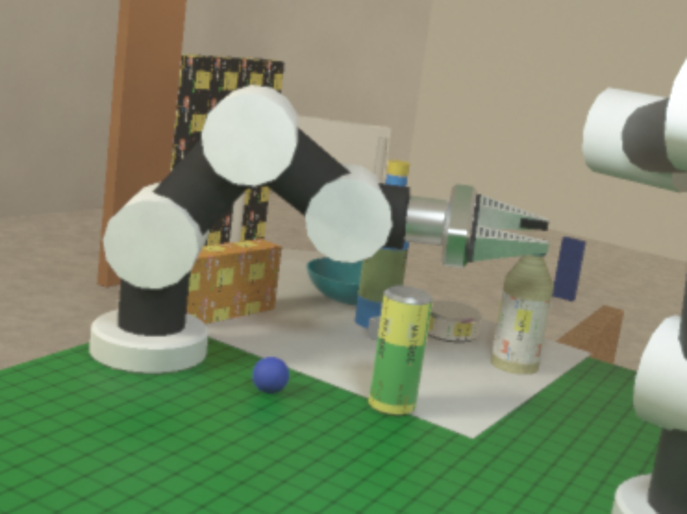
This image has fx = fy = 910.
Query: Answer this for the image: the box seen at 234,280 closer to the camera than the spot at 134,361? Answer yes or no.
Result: no
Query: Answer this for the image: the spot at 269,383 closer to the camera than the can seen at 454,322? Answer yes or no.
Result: yes
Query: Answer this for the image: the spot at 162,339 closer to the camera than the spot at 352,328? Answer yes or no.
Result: yes
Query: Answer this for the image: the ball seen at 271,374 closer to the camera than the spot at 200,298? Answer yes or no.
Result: yes
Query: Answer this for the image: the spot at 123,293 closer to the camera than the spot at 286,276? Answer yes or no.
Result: yes
